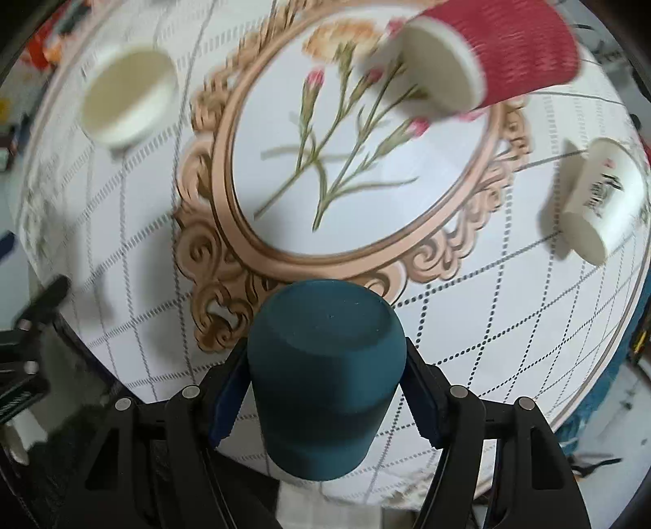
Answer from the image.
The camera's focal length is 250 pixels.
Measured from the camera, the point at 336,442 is 8.1 centimetres away.
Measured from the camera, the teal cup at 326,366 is 7.2 centimetres away.
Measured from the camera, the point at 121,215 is 13.9 centimetres away.
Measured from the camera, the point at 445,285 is 14.0 centimetres away.
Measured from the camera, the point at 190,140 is 12.5 centimetres away.
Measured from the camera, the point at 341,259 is 13.9 centimetres away.
